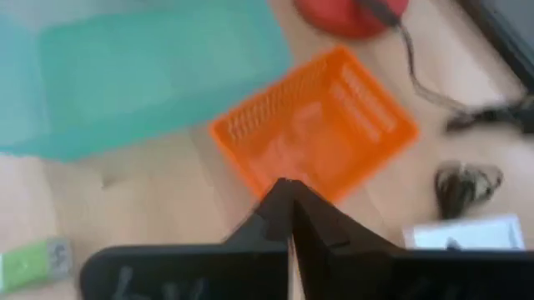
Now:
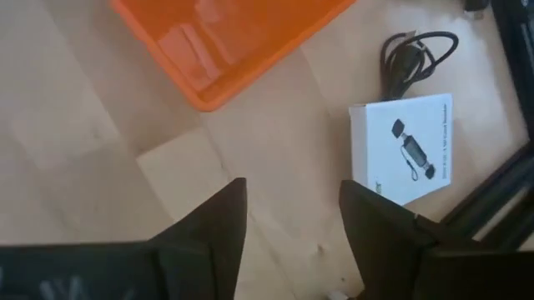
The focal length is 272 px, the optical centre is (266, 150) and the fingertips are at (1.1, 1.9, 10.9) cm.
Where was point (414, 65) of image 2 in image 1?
[467, 192]
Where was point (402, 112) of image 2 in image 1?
[455, 232]
